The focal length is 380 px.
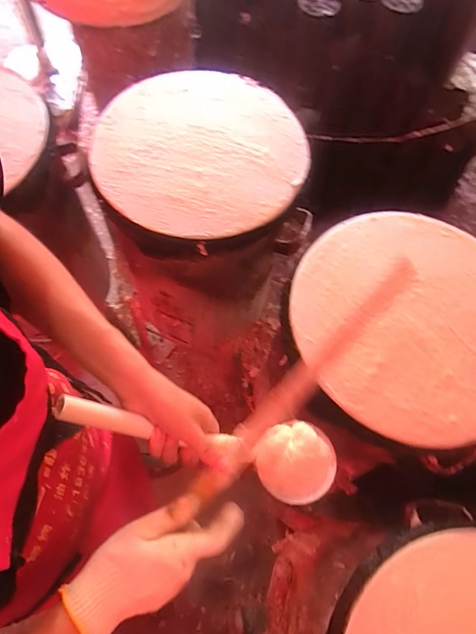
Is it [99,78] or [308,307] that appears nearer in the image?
[308,307]

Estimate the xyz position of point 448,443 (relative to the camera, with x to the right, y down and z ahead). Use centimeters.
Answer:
(28.4, 17.5, 51.3)

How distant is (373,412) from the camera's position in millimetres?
520

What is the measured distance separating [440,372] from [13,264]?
551 millimetres

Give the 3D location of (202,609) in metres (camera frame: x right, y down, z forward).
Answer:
(-0.104, 0.867, 1.029)

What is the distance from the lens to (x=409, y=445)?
1.682 feet

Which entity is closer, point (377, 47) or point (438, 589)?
point (438, 589)

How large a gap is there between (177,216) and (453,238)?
1.496ft

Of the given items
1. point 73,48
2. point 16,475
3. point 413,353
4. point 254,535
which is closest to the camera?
point 16,475

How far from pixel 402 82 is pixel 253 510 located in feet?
4.472

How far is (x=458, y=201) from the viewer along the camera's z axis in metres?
1.761

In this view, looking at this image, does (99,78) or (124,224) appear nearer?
(124,224)

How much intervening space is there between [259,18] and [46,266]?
115.4cm

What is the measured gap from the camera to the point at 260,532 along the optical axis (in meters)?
1.127

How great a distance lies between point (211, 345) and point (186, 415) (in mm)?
702

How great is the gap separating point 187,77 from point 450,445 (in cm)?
79.5

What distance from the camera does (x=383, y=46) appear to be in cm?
115.0

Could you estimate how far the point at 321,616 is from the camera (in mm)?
502

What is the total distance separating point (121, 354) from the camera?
349mm

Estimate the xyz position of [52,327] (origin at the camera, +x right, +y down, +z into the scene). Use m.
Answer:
(-0.178, 0.013, 0.361)

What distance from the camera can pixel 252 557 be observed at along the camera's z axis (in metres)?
1.081

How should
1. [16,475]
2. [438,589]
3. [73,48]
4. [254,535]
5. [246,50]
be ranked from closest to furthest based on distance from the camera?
[16,475] < [438,589] < [254,535] < [246,50] < [73,48]

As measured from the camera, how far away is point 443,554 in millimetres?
460
